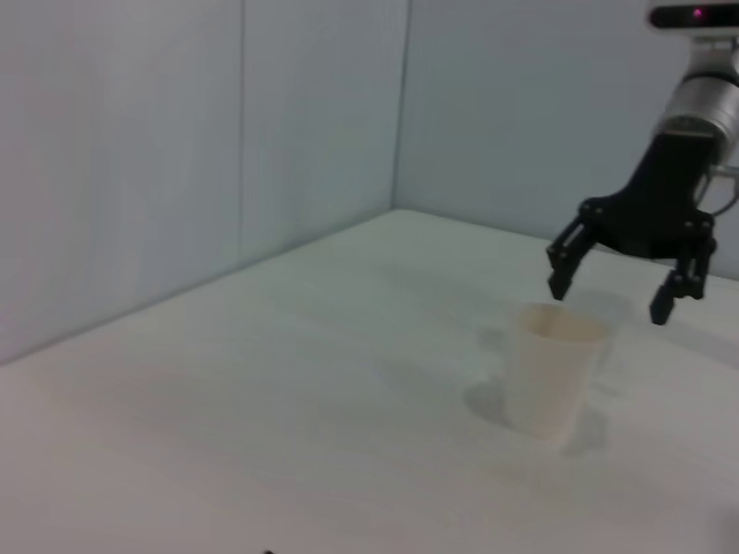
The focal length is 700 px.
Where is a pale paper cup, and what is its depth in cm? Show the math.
Position in the image: (551, 371)
Opposite edges: (526, 434), (572, 308)
Size in the image = √((572 - 526)² + (434 - 308)²) = 134 px
Real size ≈ 9.9 cm
Depth = focal length · real size / size in the image = 700 · 9.9 / 134 = 51.7 cm
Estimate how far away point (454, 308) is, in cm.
72.0
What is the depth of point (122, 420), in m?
0.477
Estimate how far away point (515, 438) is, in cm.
50.3
